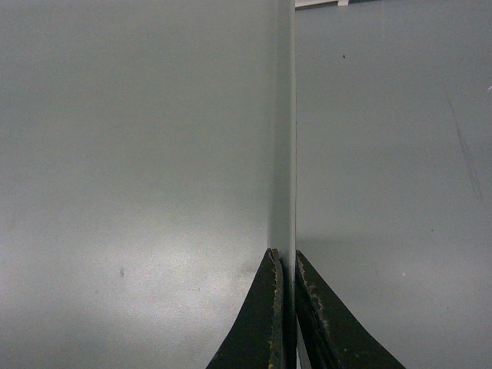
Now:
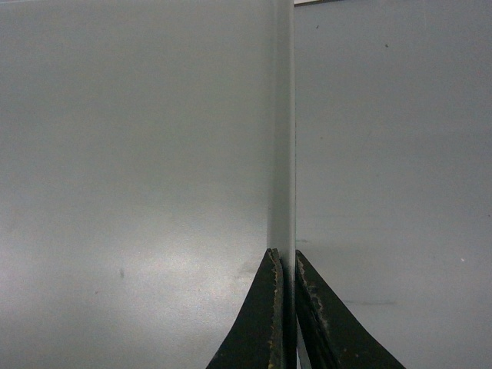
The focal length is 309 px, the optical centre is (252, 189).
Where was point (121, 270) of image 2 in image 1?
moved
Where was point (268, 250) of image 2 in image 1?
on the gripper
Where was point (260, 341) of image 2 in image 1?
on the gripper
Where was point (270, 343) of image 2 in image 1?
on the gripper
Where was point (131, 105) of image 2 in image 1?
[43, 122]
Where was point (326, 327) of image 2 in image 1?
on the gripper
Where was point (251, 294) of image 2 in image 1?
on the gripper
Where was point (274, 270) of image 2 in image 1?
on the gripper
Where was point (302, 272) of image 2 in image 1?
on the gripper
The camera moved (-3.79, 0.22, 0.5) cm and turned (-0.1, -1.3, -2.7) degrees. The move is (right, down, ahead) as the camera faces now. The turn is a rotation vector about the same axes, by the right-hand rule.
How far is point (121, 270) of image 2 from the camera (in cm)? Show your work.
Match in image 1: it moved, so can't triangulate
Depth ≈ 11.0 cm
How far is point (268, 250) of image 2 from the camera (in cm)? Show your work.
Match in image 1: it moves with the camera, so can't triangulate
Depth ≈ 9.4 cm
